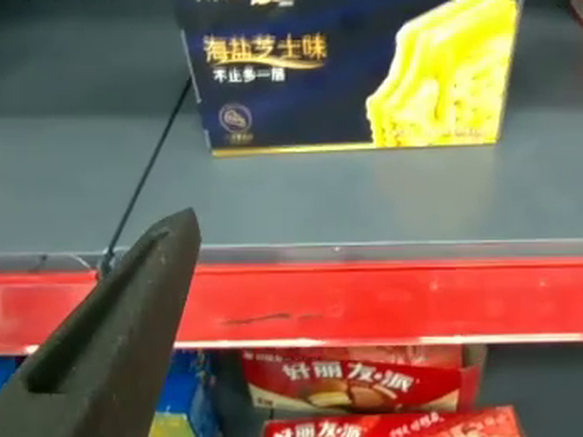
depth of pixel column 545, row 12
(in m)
0.449 m
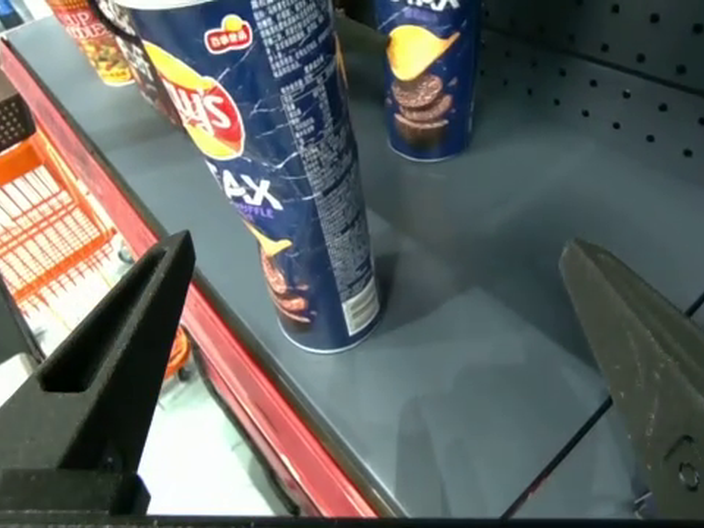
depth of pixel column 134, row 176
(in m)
0.429 m
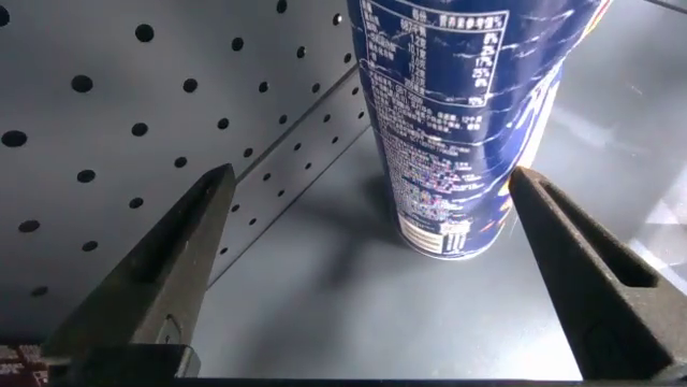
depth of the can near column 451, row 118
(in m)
0.101 m
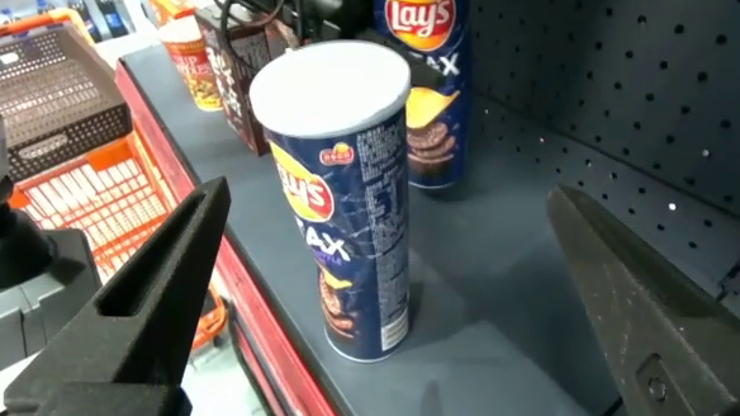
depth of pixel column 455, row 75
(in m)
0.304 m
